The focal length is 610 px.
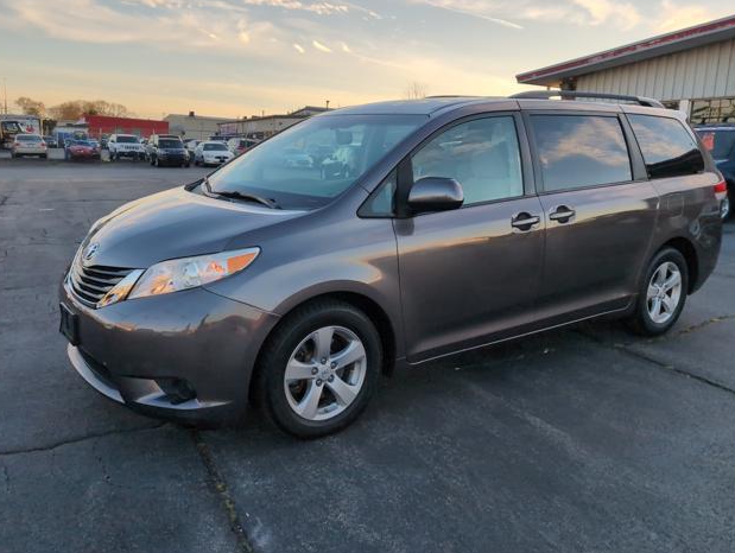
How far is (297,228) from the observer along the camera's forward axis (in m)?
2.93

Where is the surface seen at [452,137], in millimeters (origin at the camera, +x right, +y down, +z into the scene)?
(494, -807, 3509)

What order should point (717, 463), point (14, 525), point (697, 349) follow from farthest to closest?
point (697, 349)
point (717, 463)
point (14, 525)

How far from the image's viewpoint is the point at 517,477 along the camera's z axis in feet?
9.31

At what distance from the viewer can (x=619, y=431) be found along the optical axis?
333 centimetres

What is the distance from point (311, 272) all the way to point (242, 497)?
104 cm

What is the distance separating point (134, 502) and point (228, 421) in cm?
51

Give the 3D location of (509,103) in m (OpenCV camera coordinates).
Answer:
(0.89, -1.08, 3.81)

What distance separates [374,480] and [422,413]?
74 centimetres

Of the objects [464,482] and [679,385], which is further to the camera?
[679,385]

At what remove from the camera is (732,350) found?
4.66 metres

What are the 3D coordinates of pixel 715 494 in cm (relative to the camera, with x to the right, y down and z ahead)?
(159, 99, 277)

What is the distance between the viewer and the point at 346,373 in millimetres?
3198

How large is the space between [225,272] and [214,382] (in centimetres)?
50

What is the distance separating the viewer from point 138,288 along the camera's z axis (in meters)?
2.75

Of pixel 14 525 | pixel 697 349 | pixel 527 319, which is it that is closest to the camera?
pixel 14 525

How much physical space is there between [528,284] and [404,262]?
39.2 inches

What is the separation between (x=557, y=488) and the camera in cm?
276

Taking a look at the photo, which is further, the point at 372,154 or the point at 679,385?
the point at 679,385

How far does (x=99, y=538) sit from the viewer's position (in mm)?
2333

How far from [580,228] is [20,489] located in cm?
340

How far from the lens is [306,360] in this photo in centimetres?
304

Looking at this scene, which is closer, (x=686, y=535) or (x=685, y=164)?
(x=686, y=535)
